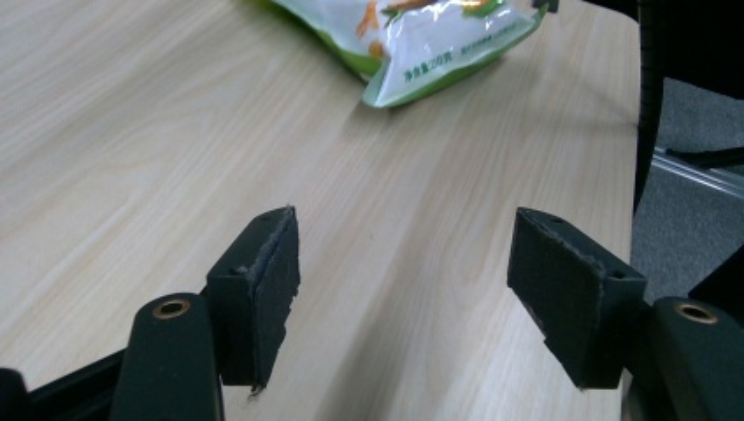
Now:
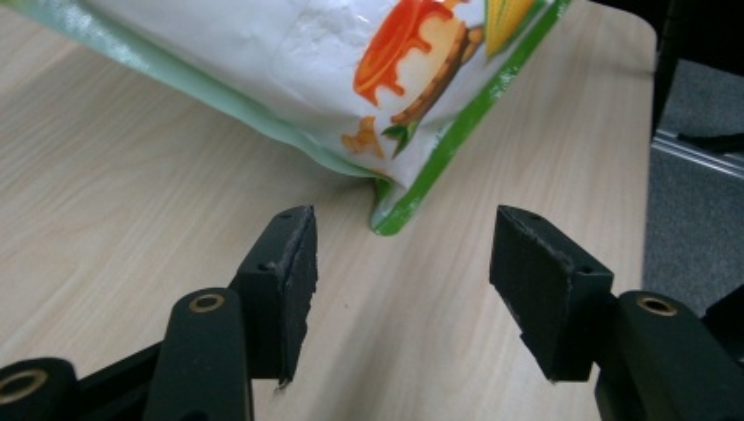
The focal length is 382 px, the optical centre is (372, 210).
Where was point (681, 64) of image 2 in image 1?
[669, 84]
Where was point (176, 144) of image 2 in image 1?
[216, 101]
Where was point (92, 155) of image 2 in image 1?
[140, 106]
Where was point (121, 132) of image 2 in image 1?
[166, 89]
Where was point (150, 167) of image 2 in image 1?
[192, 118]
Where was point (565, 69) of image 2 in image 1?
[563, 56]
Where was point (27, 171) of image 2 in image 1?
[82, 116]
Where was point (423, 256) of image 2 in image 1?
[439, 200]
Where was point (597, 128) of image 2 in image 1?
[592, 105]
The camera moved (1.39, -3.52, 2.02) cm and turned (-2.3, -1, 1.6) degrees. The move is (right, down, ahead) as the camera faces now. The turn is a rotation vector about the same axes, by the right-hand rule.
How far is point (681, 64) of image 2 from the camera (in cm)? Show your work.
Match in image 1: (669, 84)
Lens distortion: small
With the camera's turn undone = (669, 84) rotated by (2.3, 1, -1.6) degrees = (680, 56)
Disparity in y = 56 - 64 = -8 px, too small to triangulate
Depth by eye: about 132.1 cm
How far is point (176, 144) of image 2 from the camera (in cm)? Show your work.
Match in image 1: (216, 101)
Lens distortion: small
With the camera's turn undone = (216, 101) rotated by (2.3, 1, -1.6) degrees = (219, 89)
Disparity in y = 89 - 144 = -55 px
Pixels from centre = 89 - 210 = -121 px
Depth = (focal length * move down - pixels from centre * move ahead) / disparity = (382 * (-3.52) - (-121) * 2.02) / (-55) = (-1344.64 - (-244.42)) / (-55) = -1100.22 / (-55) = 20.0 cm
